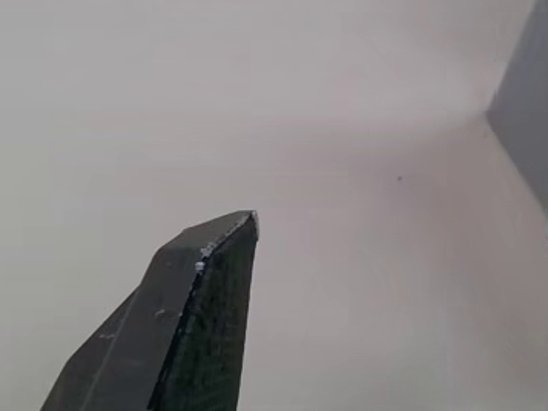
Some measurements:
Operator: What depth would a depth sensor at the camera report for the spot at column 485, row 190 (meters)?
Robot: 0.150 meters.
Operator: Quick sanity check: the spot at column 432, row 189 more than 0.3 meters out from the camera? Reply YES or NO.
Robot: NO.
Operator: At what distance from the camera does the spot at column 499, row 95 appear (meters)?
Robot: 0.146 meters.
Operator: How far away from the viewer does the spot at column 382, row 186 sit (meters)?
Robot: 0.152 meters.
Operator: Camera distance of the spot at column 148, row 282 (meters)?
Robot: 0.070 meters.
